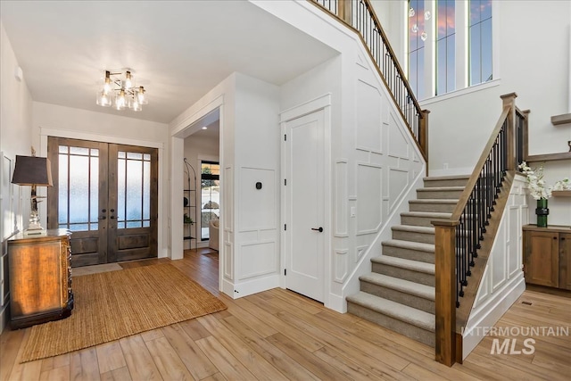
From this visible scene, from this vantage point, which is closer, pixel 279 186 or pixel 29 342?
pixel 29 342

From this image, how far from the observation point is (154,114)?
18.8ft

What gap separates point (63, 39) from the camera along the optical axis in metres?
3.03

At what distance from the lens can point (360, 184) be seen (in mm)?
3568

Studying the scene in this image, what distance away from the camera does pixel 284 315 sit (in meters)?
3.20

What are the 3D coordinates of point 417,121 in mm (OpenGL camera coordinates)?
(2358, 1223, -4996)

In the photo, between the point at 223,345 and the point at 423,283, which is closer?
the point at 223,345

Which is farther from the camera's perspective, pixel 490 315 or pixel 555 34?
pixel 555 34

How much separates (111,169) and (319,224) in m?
4.62

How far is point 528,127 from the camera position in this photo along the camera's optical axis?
439cm

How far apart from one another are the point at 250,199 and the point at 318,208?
97 centimetres

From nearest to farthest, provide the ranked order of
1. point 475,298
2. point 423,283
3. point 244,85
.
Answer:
point 475,298 < point 423,283 < point 244,85

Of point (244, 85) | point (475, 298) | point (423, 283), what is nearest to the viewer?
point (475, 298)

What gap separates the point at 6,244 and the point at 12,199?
25.6 inches

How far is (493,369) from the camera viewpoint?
86.6 inches

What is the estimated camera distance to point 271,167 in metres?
4.16

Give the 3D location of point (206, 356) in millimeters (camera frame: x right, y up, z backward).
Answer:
(-681, -1432, -2422)

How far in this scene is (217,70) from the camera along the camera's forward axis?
376 cm

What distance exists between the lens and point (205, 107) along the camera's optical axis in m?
4.60

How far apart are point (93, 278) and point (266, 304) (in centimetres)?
311

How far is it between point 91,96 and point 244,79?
2.85 metres

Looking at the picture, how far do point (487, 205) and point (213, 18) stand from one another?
11.2 ft

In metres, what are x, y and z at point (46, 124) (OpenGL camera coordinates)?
(-4.33, 1.20, -5.09)
